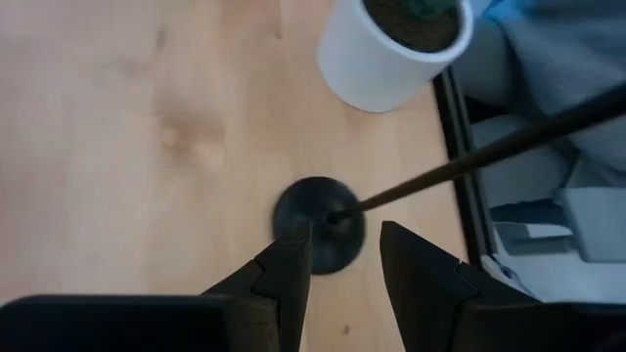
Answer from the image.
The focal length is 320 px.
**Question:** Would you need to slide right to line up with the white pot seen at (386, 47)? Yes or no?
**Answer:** Yes.

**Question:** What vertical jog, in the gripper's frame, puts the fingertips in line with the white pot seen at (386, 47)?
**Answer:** Up by 6.6 cm.

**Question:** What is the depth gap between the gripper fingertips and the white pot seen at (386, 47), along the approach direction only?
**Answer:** 12.3 cm.

